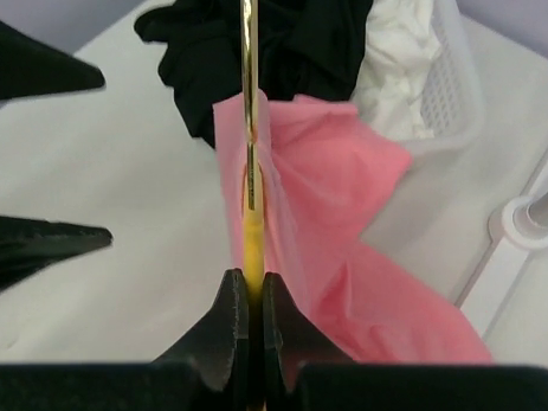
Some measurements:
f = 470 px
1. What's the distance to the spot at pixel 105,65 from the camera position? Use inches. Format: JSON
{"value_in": 24.4}
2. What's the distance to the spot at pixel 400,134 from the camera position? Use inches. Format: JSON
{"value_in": 17.7}
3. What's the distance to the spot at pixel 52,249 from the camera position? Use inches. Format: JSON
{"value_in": 7.7}
